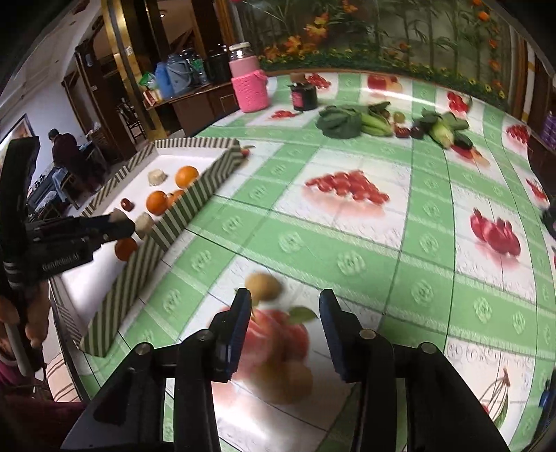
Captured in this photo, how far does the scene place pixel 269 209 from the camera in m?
0.225

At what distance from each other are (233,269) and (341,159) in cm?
19.7

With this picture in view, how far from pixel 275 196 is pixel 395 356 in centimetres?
20.1

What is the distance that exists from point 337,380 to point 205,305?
118 mm

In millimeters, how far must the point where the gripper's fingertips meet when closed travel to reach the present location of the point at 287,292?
34

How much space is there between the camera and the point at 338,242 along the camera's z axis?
0.185m

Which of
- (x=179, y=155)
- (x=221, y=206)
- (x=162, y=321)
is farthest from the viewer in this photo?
(x=179, y=155)

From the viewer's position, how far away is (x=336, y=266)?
0.561 ft

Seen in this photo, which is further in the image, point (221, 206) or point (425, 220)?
point (221, 206)

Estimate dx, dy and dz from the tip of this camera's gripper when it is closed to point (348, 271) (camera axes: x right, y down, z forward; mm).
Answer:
(51, -11, 37)

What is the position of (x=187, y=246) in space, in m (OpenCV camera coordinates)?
(-0.102, 0.007, 0.211)

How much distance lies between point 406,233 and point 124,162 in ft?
13.263

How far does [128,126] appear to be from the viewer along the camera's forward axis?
3.031 meters

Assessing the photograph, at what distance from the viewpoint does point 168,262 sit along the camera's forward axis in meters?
0.201

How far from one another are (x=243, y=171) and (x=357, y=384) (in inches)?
10.84

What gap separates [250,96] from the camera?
0.420m

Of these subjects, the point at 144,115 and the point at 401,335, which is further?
the point at 144,115

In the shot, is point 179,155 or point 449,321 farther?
point 179,155

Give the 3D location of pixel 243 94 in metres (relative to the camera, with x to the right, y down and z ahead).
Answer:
(-0.095, -0.345, 0.417)

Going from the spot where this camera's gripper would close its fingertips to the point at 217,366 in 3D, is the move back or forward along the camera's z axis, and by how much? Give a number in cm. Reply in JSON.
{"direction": "back", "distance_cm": 6.4}

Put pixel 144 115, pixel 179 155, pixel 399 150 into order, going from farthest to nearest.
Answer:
pixel 144 115 > pixel 179 155 > pixel 399 150

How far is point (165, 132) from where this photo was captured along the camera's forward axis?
5.594 ft

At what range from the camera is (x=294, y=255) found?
7.26 inches

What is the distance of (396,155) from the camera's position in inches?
10.15

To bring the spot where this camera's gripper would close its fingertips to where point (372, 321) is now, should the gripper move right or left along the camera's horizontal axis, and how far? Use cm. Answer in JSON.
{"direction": "right", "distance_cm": 6.3}

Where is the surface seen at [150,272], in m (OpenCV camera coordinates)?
(-0.141, 0.034, 0.192)

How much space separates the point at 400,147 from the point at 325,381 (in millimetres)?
317
